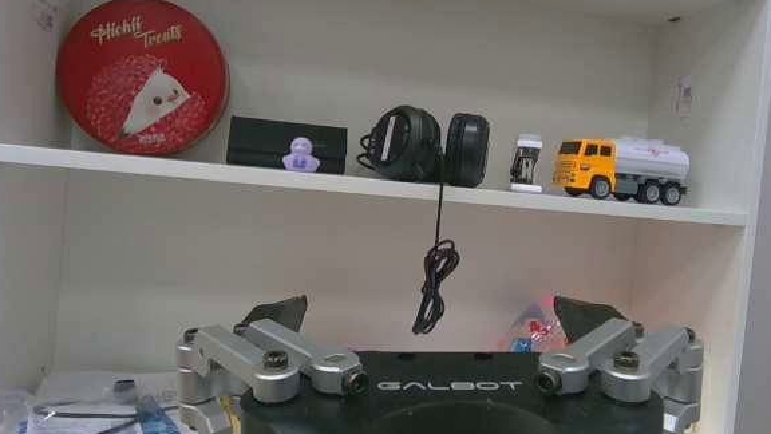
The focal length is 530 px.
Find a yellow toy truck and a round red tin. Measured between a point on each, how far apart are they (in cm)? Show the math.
Yellow toy truck: pixel (619, 169), depth ≈ 76.9 cm
Round red tin: pixel (142, 75), depth ≈ 71.0 cm
Difference in the image plane ≈ 68.3 cm
Depth difference = 76.9 - 71.0 = 5.9 cm
Straight-line distance = √(difference in the image plane² + depth difference²) = √(68.3² + 5.9²) = 68.6 cm
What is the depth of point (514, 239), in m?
0.911
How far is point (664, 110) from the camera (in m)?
0.917
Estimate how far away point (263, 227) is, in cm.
82.4
